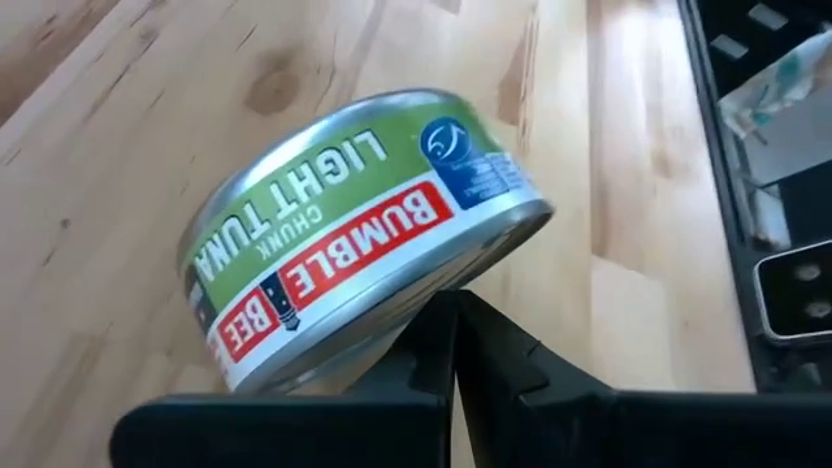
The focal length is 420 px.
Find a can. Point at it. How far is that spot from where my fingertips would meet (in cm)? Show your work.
Where the fingertips would meet: at (458, 311), depth: about 11.0 cm
Can: at (385, 203), depth: about 6.9 cm
Forward = object depth - fingertip depth = 6.9 - 11.0 = -4.1 cm
Right of the fingertips: about -1.6 cm
Down from the fingertips: about -2.5 cm
Distance = sqrt(forward^2 + right^2 + down^2) = sqrt((-4.1)^2 + (-1.6)^2 + (-2.5)^2) = 5.1 cm
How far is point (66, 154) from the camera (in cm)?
13.2
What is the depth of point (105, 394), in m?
0.11
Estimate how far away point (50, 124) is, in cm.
13.4
